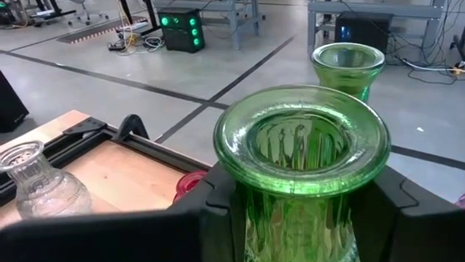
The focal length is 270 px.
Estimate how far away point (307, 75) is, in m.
2.52
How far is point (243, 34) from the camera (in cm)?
359.5
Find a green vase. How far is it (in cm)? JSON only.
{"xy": [300, 145], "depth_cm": 9.8}
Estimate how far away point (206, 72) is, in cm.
270.4
